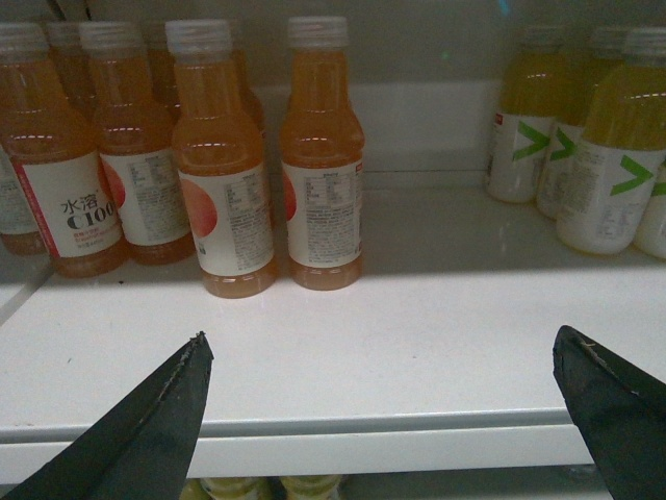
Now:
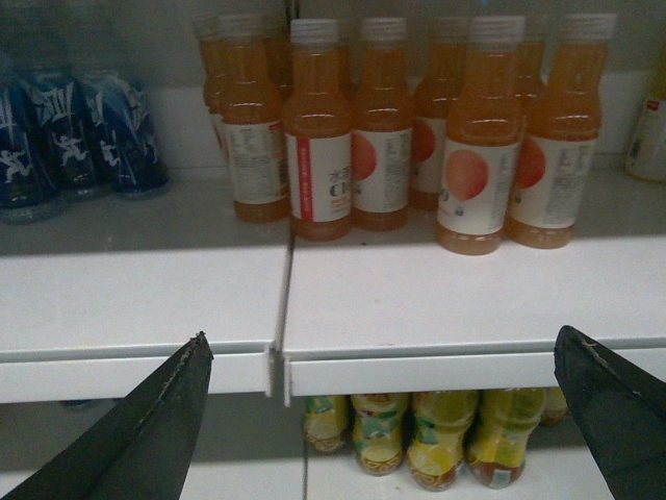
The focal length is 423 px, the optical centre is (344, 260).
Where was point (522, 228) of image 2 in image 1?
[297, 266]
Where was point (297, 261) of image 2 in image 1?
[27, 305]
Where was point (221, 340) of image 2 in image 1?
out of view
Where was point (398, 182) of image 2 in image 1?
[159, 212]
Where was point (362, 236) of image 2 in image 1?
[128, 272]
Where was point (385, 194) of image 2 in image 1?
[146, 225]
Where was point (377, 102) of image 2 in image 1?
[111, 121]
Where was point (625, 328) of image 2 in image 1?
[336, 403]
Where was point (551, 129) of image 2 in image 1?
[292, 154]
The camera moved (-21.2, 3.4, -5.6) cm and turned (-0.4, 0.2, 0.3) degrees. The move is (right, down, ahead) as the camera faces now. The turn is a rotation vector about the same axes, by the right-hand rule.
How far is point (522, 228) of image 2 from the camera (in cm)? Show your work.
Match in image 1: (297, 266)
Lens distortion: small
With the camera's turn undone = (297, 266) rotated by (0.4, -0.2, -0.3) degrees = (296, 263)
Disparity in x = 296 - 522 = -226 px
Pixels from centre = 296 - 344 = -48 px
Depth = (focal length * move right - pixels from centre * move ahead) / disparity = (423 * (-21.2) - (-48) * (-5.6)) / (-226) = (-8967.6 - 268.8) / (-226) = -9236.4 / (-226) = 40.9 cm
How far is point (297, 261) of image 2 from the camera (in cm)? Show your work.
Match in image 1: (27, 305)
Lens distortion: small
With the camera's turn undone = (27, 305) rotated by (0.4, -0.2, -0.3) degrees = (25, 304)
Disparity in x = 25 - 297 = -272 px
Pixels from centre = 25 - 344 = -319 px
Depth = (focal length * move right - pixels from centre * move ahead) / disparity = (423 * (-21.2) - (-319) * (-5.6)) / (-272) = (-8967.6 - 1786.4) / (-272) = -10754 / (-272) = 39.5 cm
